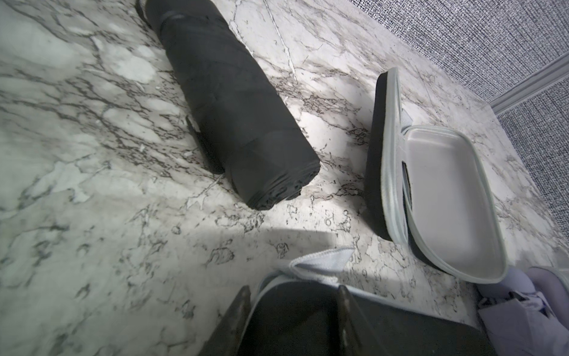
How far does the camera sit from the spot at pixel column 346, row 120, in centimeters?
20.8
How far does the camera sit from the spot at pixel column 184, row 328, in centimeters?
9.0
How far does the camera sit from the spot at pixel column 525, row 106, in centimeters?
57.5
How far does the camera sit from the spot at pixel column 171, row 123, in centimeters?
12.4
